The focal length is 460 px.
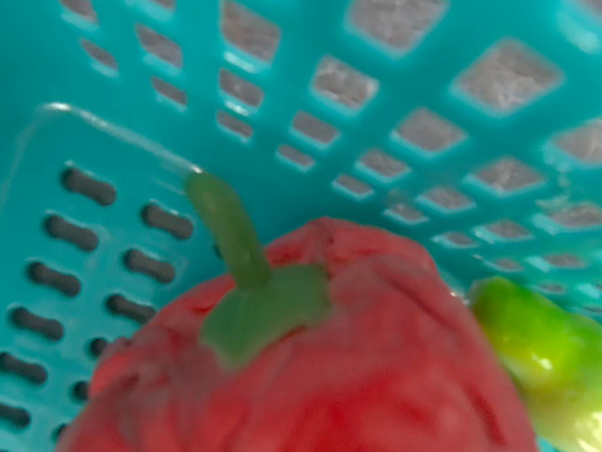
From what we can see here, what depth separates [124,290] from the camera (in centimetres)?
9.2

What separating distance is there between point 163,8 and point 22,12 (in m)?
0.025

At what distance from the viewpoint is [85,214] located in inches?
3.54

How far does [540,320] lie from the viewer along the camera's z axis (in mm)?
80

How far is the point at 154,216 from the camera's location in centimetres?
9.3

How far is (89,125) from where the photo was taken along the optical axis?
8.9 cm

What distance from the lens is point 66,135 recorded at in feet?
0.290

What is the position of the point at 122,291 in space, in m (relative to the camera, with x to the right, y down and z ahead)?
(-0.034, 0.012, 0.092)

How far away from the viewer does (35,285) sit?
0.295ft

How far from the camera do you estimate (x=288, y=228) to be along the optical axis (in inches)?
3.69

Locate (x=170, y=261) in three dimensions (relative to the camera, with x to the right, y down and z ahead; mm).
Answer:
(-25, 7, 93)

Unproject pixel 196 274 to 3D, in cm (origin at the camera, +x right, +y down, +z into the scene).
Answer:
(-2.0, 0.9, 9.3)

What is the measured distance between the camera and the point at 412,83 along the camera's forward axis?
4.6 cm
